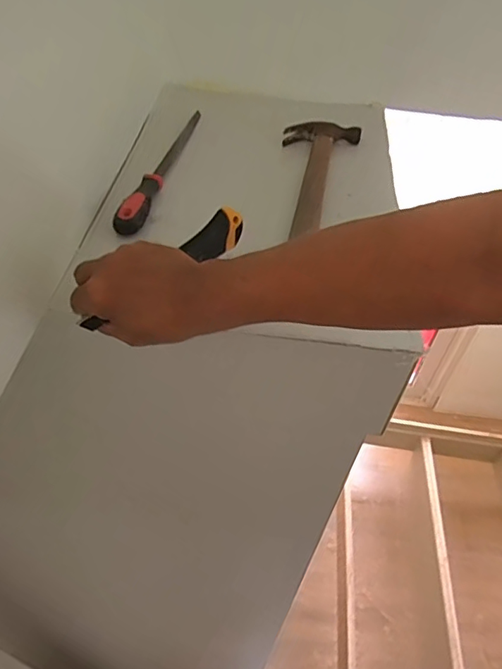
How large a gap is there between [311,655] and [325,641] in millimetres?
88

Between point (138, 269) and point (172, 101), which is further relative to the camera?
point (172, 101)

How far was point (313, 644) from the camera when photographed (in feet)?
6.961

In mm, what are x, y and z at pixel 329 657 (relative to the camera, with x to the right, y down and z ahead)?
(317, 1302, 2094)

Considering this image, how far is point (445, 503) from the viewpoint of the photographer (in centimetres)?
254.1

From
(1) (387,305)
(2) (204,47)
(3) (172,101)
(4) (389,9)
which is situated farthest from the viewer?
(2) (204,47)

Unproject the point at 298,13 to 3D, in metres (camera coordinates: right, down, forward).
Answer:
(0.068, -0.460, 0.743)

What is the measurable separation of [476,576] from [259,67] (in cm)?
237.2

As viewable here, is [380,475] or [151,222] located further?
[380,475]

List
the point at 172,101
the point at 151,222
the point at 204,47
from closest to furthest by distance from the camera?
the point at 151,222
the point at 172,101
the point at 204,47

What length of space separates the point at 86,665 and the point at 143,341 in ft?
5.693

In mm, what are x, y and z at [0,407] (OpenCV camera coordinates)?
(-499, 145, 1036)

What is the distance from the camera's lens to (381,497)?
259.7cm

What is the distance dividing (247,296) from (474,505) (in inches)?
101.64

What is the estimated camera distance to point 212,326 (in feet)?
1.335

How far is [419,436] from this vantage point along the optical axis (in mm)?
2399

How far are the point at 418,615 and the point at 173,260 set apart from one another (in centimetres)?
236.9

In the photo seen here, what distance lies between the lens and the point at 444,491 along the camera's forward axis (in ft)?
8.488

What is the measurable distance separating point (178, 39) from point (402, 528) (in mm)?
2361

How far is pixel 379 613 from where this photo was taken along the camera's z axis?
7.213 feet

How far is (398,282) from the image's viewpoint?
33.9cm

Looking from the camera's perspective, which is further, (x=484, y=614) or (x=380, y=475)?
(x=380, y=475)

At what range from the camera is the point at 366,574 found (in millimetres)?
2295
